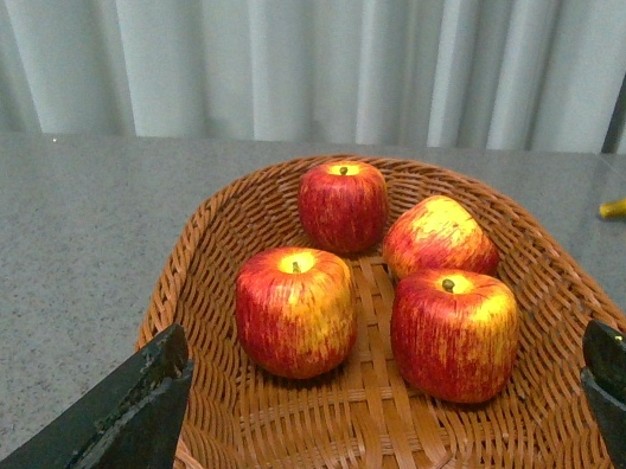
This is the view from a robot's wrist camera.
**Question:** Quick check: fingertips to the apples at (426, 243), along the approach axis, how far?
**Answer:** Roughly 17.0cm.

**Question:** To grab the apples at (426, 243), do I steer left or right?
**Answer:** Right.

